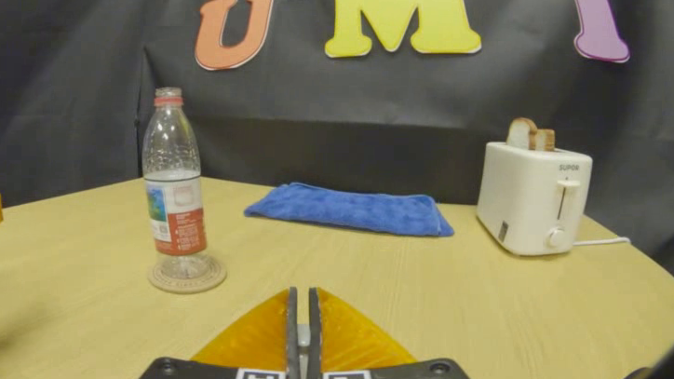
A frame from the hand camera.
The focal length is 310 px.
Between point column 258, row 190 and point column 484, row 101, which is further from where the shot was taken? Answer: point column 258, row 190
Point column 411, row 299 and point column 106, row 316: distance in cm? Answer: 30.7
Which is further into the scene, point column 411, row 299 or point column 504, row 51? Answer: point column 504, row 51
